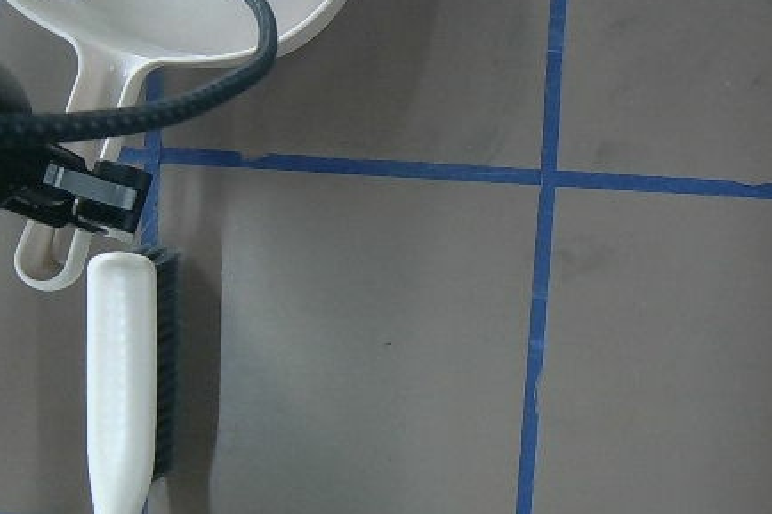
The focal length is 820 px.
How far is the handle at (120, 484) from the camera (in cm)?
45.4
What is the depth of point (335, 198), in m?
0.51
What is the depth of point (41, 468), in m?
0.52
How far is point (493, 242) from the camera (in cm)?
51.0
